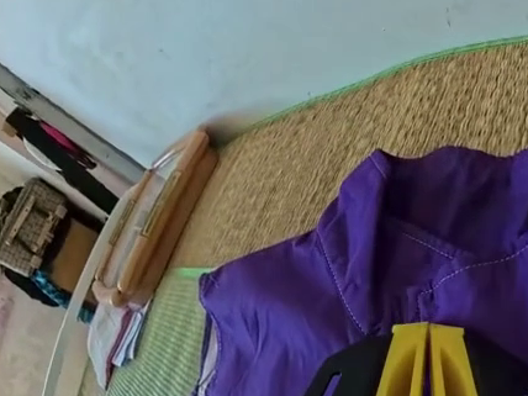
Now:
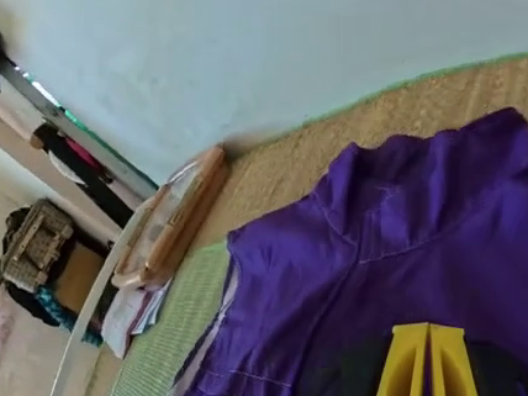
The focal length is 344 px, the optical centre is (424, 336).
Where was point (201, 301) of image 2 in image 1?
[179, 354]
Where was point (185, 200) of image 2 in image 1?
[161, 202]
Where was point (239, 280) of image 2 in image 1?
[220, 345]
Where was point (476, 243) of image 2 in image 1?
out of view
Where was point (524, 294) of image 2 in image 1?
out of view
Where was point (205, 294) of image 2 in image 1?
[183, 344]
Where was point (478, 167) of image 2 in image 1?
out of view
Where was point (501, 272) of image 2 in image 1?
out of view
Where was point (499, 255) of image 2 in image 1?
out of view
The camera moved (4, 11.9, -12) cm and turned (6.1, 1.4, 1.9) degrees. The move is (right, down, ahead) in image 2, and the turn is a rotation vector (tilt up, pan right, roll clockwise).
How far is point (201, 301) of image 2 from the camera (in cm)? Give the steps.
In image 1: (179, 354)
Lens distortion: too large to triangulate
Estimated depth ≈ 45.6 cm
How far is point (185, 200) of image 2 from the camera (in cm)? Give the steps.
In image 1: (161, 202)
Lens distortion: too large to triangulate
Estimated depth ≈ 55.9 cm
